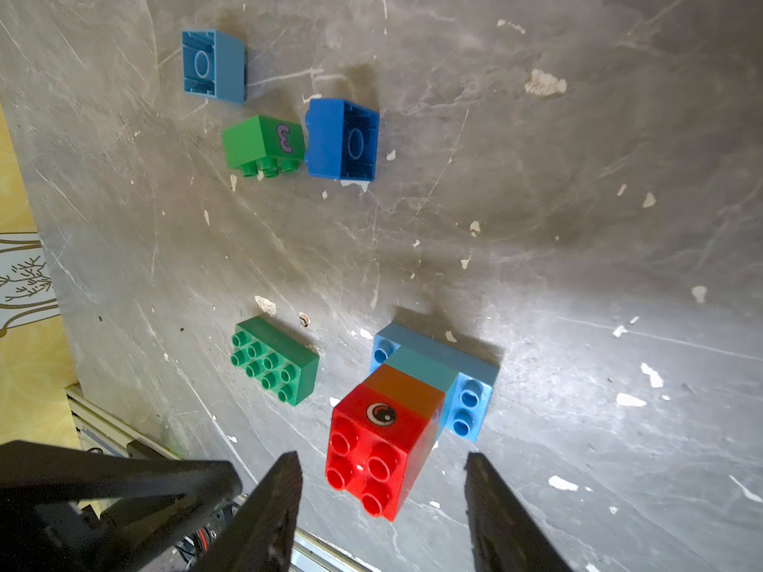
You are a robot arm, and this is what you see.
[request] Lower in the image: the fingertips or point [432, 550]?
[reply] In the image, point [432, 550] appears lower than the fingertips.
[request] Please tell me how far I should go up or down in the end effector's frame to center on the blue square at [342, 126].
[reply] The up/down offset of the blue square at [342, 126] from the tool axis, in the gripper's own frame, is 8.4 centimeters up.
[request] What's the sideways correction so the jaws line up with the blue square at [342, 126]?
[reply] Roughly 1.7 centimeters left for the blue square at [342, 126].
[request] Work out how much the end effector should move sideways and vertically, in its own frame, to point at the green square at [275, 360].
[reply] In the end effector's frame, pointing the fingers straight at the green square at [275, 360] calls for a shift of 6.9 centimeters left and 5.0 centimeters down.
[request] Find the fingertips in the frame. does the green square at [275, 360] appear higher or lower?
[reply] In the frame, the green square at [275, 360] appears higher than the fingertips.
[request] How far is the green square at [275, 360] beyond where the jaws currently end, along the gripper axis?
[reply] About 11.1 centimeters, forward only.
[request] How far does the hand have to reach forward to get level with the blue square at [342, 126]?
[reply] I'd say 10.0 centimeters.
